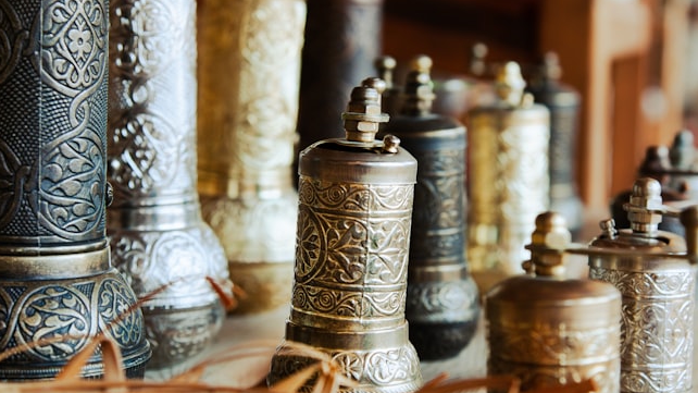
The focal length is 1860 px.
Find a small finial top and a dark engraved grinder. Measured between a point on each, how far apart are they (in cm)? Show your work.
Small finial top: pixel (364, 112), depth: about 72.0 cm
Dark engraved grinder: pixel (32, 151), depth: about 69.5 cm
Difference across the image: about 12.5 cm
Depth difference = 72.0 - 69.5 = 2.5 cm
Straight-line distance = sqrt(difference across the image^2 + depth difference^2) = sqrt(12.5^2 + 2.5^2) = 12.7 cm
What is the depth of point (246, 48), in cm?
89.3
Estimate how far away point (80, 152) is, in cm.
70.7
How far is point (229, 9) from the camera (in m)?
0.891
